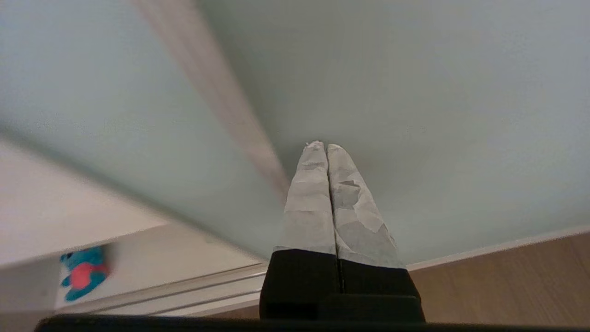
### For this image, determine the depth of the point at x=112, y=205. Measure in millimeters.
465

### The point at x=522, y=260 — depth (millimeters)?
833

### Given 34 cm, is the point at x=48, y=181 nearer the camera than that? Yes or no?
no

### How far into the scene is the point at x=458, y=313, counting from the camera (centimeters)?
79.6

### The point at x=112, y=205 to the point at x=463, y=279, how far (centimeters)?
88.3

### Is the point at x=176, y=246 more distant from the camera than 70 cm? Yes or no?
yes

